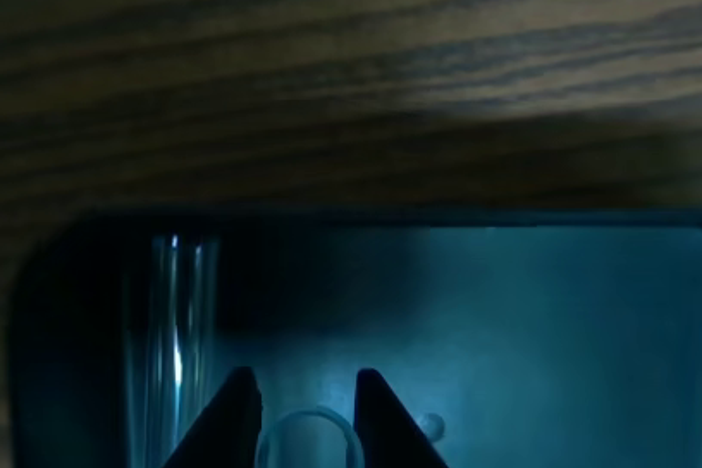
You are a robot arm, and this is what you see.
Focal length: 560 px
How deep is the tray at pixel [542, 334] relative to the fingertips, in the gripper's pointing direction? approximately 5.4 centimetres
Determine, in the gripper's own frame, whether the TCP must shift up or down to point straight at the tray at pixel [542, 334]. down
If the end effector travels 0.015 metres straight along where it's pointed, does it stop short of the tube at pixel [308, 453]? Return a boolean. true
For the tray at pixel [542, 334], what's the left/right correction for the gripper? right: 6.5 centimetres
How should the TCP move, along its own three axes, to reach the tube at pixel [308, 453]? left: 0.1 centimetres, then down: 5.8 centimetres, then forward: 3.6 centimetres
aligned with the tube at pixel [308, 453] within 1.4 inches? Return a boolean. false
